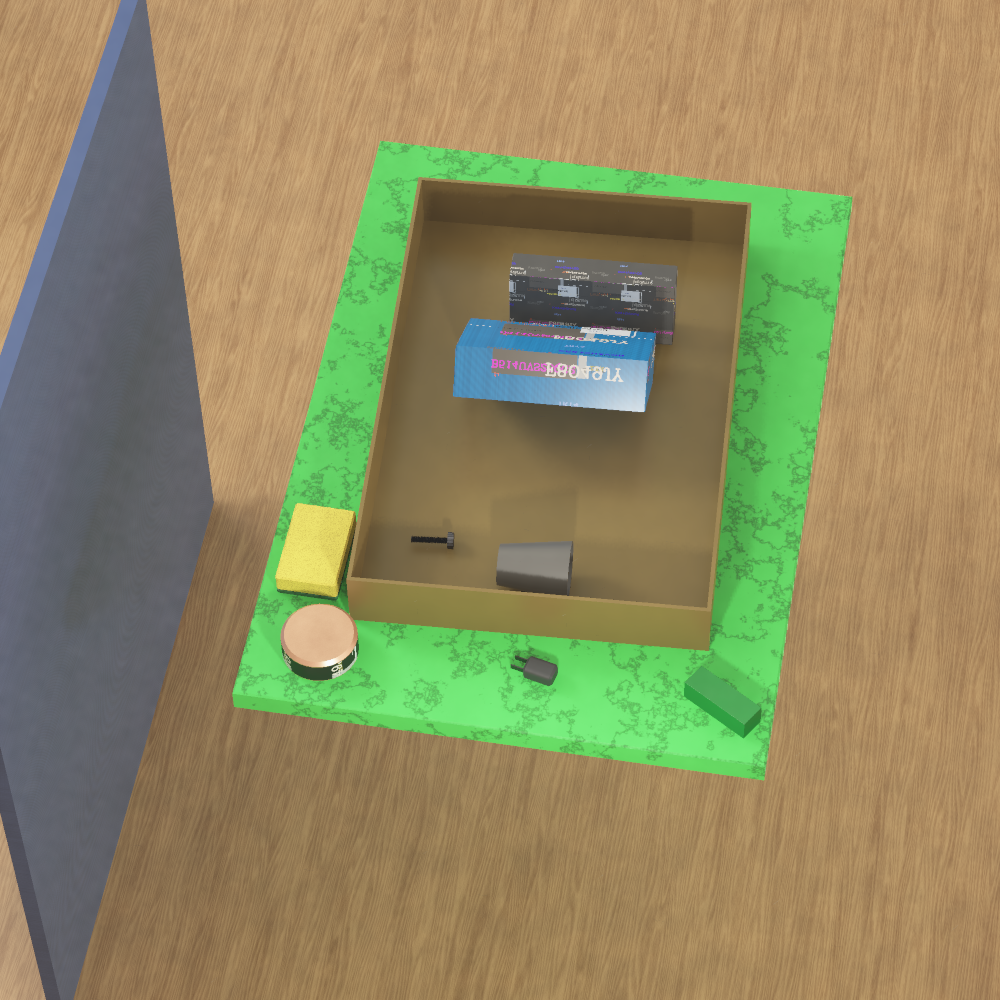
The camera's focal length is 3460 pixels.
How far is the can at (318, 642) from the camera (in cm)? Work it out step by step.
Real size ≈ 8.4 cm
Endpoints: (281, 642), (358, 642)
Apparent size = 358 - 281 = 77 px
Depth = focal length × real size / apparent size = 3460 × 8.4 / 77 = 377.5 cm
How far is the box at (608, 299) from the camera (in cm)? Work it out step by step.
Real size ≈ 19.3 cm
Endpoints: (510, 292), (675, 305)
Apparent size = √((675 - 510)² + (305 - 292)²) = 166 px
Depth = focal length × real size / apparent size = 3460 × 19.3 / 166 = 402.3 cm
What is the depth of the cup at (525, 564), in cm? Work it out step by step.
Real size ≈ 8.4 cm
Endpoints: (497, 562), (571, 568)
Apparent size = √((571 - 497)² + (568 - 562)²) = 74 px
Depth = focal length × real size / apparent size = 3460 × 8.4 / 74 = 392.8 cm
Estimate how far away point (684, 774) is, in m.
4.680
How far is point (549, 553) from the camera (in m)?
3.812
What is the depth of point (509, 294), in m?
4.124
